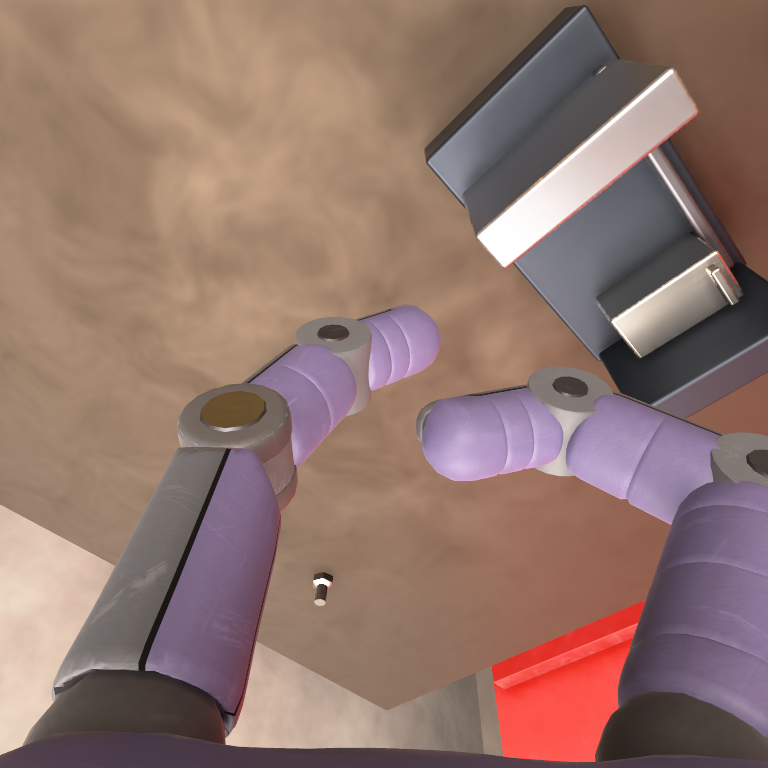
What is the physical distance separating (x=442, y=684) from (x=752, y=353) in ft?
1.488

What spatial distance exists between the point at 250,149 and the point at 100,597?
0.235 m

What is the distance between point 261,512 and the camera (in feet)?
0.255

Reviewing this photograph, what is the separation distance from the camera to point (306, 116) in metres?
0.243

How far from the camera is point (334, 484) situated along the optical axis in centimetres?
37.5

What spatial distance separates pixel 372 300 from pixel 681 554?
237mm

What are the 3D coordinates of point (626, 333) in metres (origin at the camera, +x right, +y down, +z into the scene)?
(0.111, -0.023, 0.240)

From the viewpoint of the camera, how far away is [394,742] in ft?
4.059

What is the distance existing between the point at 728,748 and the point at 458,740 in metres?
1.637

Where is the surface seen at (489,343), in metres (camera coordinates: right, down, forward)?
(0.062, -0.024, 0.306)

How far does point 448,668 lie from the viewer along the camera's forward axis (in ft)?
1.669

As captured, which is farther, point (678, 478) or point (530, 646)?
point (530, 646)

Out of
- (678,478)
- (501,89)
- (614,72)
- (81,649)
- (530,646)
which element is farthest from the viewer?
(530,646)

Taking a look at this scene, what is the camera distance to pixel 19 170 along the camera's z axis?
0.855 ft

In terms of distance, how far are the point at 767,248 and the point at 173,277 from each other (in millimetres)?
315

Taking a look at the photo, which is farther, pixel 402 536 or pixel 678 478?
pixel 402 536

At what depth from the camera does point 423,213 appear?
26.6 cm

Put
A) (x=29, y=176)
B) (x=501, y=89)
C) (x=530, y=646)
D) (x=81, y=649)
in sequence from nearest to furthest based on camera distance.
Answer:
1. (x=81, y=649)
2. (x=501, y=89)
3. (x=29, y=176)
4. (x=530, y=646)

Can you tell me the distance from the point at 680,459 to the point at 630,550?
1.198 ft

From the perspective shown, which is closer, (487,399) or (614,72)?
(487,399)

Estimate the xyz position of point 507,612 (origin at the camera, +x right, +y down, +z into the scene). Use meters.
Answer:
(0.107, 0.198, 0.454)

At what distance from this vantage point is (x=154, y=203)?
0.268 meters

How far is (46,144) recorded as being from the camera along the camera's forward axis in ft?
0.832
